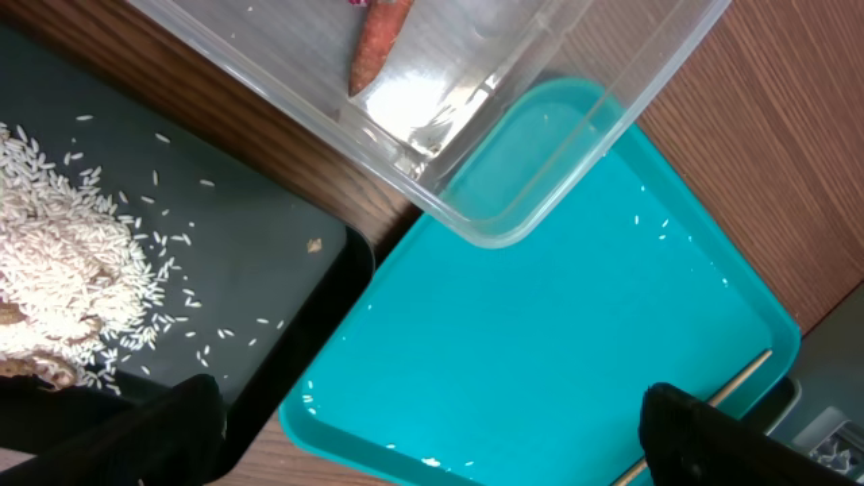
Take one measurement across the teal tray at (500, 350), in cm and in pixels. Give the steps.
Physical size: about 34.8 cm
Edges: (315, 452), (728, 241)
Apparent size = sqrt((728 - 315)^2 + (452 - 241)^2) = 464 px
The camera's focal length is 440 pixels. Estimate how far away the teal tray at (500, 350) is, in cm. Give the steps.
Distance = focal length * physical size / apparent size = 440 * 34.8 / 464 = 33.0 cm
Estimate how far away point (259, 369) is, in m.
0.277
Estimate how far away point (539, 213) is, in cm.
17.0
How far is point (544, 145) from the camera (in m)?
0.272
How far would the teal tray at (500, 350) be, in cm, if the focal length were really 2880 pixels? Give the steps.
Distance = focal length * physical size / apparent size = 2880 * 34.8 / 464 = 216.0 cm
